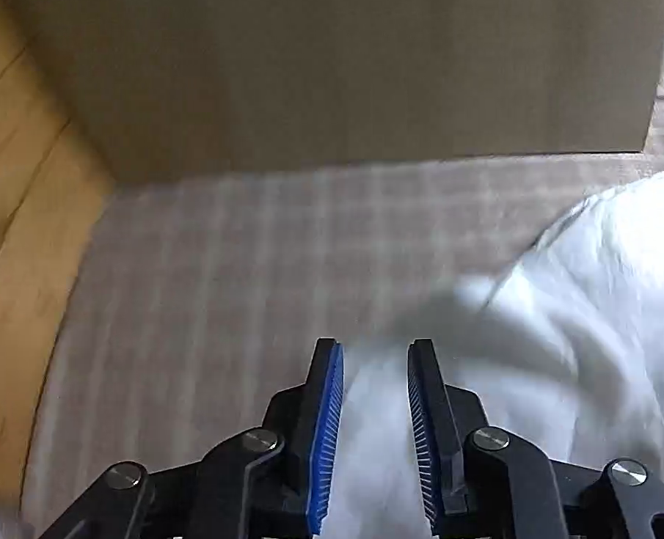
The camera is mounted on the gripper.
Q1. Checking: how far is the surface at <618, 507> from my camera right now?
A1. 55 millimeters

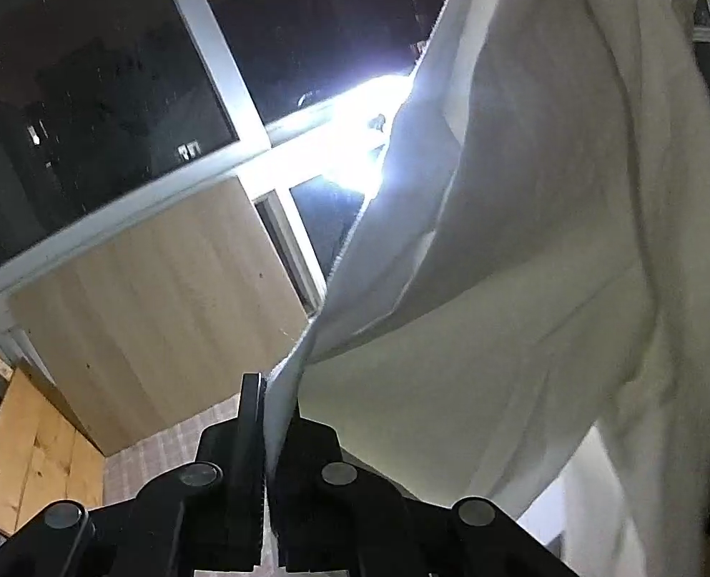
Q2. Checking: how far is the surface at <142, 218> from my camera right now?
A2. 735 millimeters

